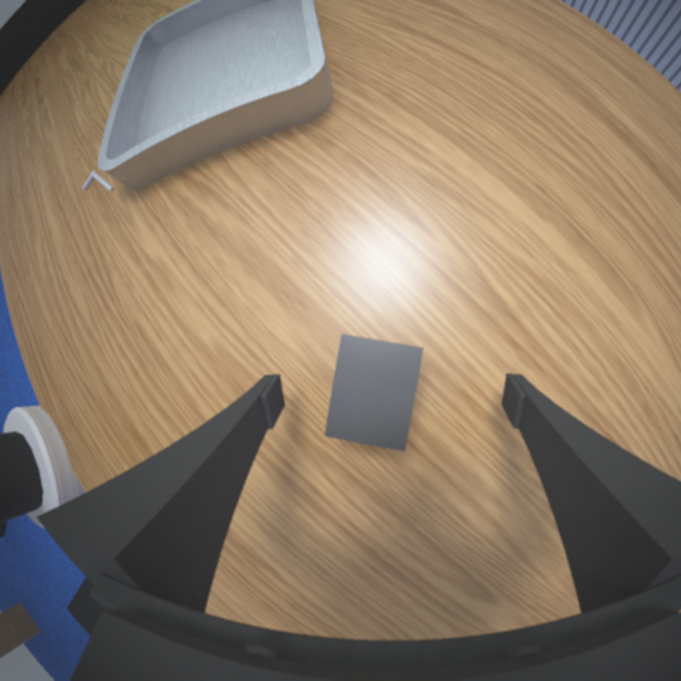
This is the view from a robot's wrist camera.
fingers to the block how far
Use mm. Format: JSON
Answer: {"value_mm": 9}
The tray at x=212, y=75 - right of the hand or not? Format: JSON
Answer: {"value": false}
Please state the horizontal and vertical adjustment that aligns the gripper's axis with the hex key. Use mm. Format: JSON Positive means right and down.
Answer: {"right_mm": -197, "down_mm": -105}
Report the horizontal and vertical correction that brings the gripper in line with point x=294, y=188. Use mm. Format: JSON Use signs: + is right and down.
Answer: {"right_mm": -48, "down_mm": -74}
